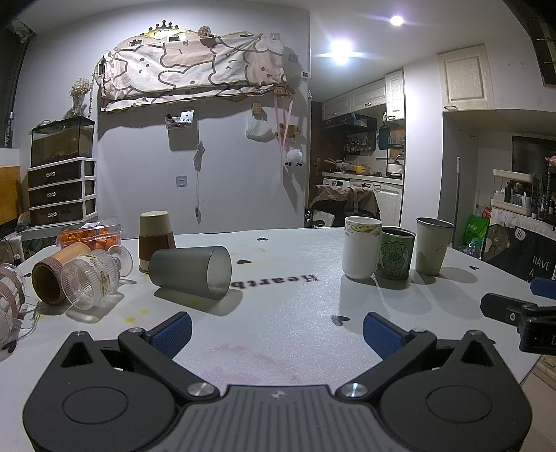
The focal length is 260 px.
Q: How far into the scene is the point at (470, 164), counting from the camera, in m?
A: Approx. 1.608 meters.
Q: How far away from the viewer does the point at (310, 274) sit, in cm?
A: Approx. 46.2 centimeters.
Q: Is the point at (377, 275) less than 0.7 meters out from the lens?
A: Yes.
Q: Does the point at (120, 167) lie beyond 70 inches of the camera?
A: No.
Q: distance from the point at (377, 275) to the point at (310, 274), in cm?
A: Approx. 12.8 centimeters.
